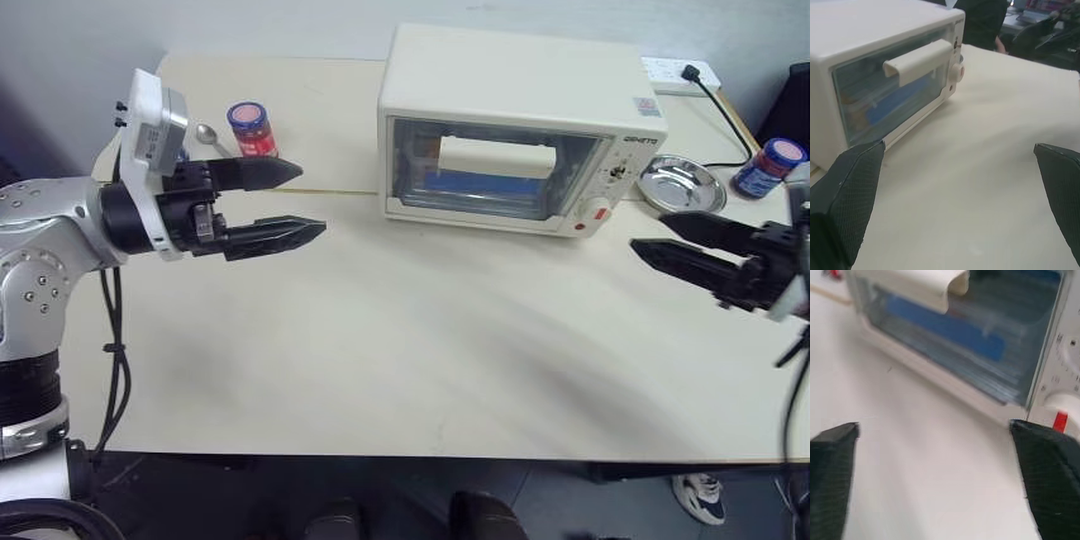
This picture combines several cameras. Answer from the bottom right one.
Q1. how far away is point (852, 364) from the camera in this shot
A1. roughly 386 mm

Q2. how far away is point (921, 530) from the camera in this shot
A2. roughly 237 mm

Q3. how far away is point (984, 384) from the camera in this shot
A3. roughly 290 mm

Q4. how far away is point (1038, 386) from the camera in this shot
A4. roughly 223 mm

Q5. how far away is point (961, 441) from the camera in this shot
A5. roughly 294 mm

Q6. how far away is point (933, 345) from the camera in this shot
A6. roughly 328 mm

